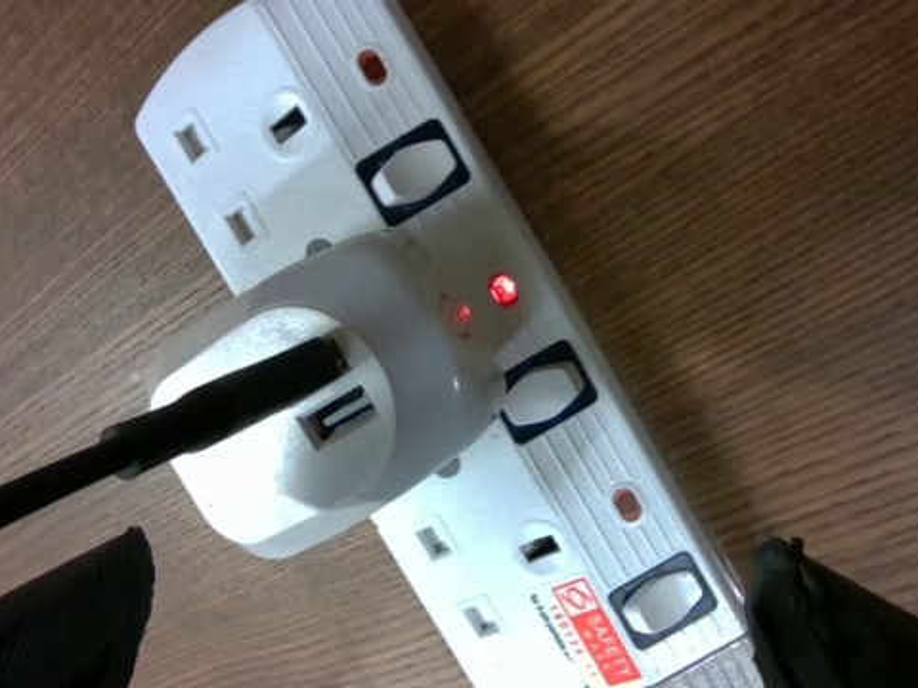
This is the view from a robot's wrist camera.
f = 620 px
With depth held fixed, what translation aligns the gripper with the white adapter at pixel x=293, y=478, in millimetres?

left: 28, then up: 2

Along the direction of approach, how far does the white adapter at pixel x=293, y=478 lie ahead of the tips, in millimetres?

20

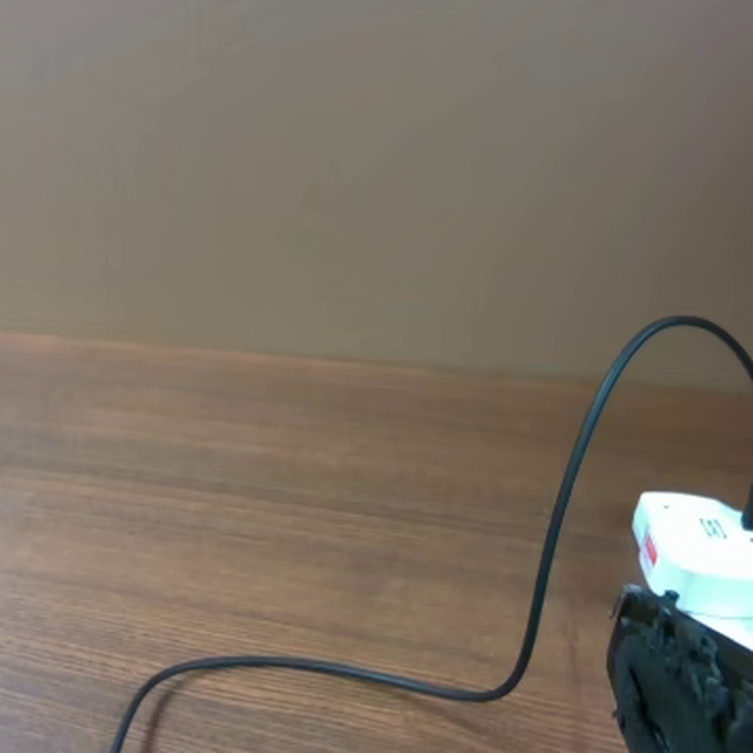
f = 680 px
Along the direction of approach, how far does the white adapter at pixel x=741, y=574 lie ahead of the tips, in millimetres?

165

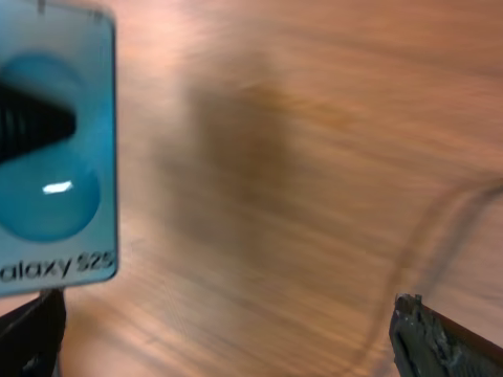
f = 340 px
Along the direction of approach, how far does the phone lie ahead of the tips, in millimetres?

94

